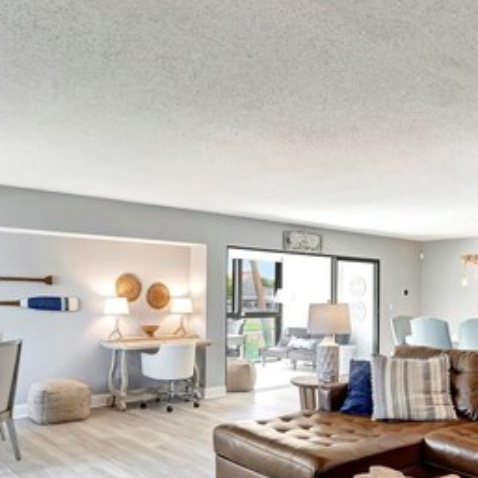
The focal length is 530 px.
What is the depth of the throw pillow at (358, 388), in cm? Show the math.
Edges: (363, 360), (355, 415)
Real span ≈ 37.6 cm
Span in pixels = sqrt((363 - 355)^2 + (415 - 360)^2) = 56 px
Depth = focal length * real span / span in pixels = 530 * 37.6 / 56 = 355.9 cm
